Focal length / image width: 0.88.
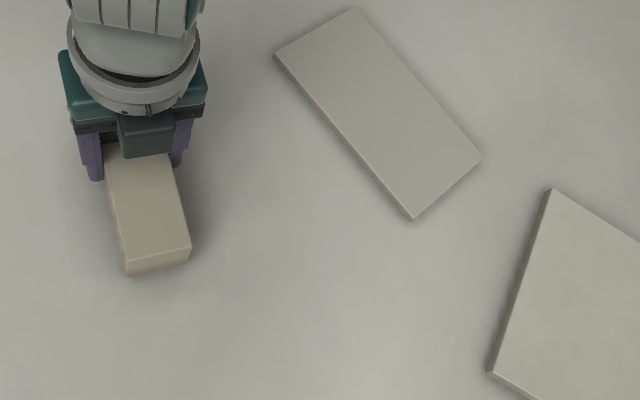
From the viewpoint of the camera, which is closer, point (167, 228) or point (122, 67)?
point (122, 67)

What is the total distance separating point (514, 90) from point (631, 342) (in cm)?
30.4

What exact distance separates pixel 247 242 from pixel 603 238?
0.389 meters

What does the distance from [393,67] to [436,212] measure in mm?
164

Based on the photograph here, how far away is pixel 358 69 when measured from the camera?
595 millimetres

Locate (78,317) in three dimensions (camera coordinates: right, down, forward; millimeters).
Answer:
(-191, 93, 447)

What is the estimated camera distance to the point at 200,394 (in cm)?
45.5

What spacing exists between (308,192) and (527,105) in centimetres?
30.3

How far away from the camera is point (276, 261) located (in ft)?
1.677

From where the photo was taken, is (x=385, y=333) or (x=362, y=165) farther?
(x=362, y=165)

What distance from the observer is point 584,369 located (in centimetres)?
55.3

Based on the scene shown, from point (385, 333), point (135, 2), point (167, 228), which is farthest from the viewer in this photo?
point (385, 333)

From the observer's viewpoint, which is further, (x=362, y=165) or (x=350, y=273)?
(x=362, y=165)

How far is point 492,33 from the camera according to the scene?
68.8 cm

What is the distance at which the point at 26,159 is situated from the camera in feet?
1.558

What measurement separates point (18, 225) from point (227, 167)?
0.590 feet

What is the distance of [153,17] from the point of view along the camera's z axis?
0.248 meters

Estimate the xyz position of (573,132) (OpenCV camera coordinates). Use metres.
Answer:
(0.303, -0.081, 0.674)

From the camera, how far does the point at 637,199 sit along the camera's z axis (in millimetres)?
670

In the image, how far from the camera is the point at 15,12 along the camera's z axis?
1.688 ft

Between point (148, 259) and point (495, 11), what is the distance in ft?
1.723

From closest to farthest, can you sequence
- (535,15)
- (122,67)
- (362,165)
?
1. (122,67)
2. (362,165)
3. (535,15)

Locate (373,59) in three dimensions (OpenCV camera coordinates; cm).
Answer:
(5.7, -15.1, 60.5)
